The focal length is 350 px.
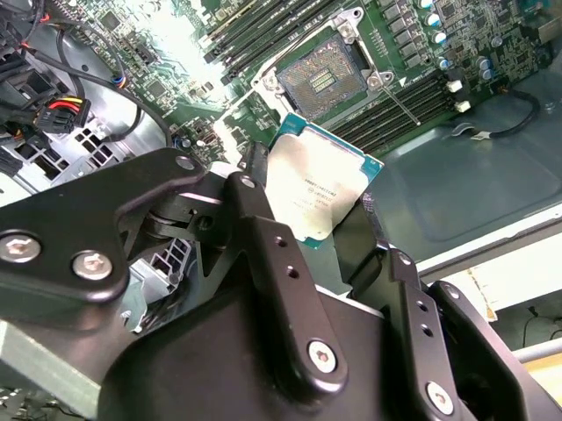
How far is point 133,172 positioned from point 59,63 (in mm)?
245

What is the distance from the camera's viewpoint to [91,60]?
0.297 m

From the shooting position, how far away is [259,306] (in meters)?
0.073

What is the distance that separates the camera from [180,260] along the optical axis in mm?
354

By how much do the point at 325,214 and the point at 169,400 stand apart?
0.112 meters

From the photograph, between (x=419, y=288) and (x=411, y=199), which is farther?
(x=411, y=199)

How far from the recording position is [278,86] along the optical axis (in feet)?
0.953

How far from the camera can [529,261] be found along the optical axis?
0.425m

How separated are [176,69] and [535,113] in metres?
0.278

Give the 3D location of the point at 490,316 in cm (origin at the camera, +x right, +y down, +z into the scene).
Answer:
(28.6, 14.7, 46.8)

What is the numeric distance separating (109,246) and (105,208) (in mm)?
12

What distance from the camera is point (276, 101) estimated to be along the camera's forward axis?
0.965ft

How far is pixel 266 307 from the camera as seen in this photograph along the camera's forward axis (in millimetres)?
70

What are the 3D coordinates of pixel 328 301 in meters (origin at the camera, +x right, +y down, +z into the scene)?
(0.012, 0.023, 0.087)

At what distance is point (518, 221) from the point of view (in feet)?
0.647

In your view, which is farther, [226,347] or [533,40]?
[533,40]

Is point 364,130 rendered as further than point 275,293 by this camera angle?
Yes

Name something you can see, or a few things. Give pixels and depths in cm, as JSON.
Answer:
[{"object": "thin lever", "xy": [404, 107], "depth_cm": 29.9}]
